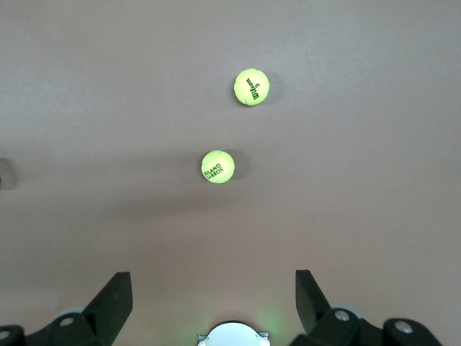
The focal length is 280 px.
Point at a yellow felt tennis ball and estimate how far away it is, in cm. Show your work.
Pixel: (217, 166)
Edge pixels: (201, 163), (234, 170)
Size in the image = sqrt((234 - 201)^2 + (170 - 163)^2) = 34 px
Actual size ≈ 6.9 cm
Distance from the camera = focal length * actual size / size in the image = 280 * 6.9 / 34 = 56.8 cm
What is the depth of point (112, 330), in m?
0.13
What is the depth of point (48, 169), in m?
0.62
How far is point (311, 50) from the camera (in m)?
0.56
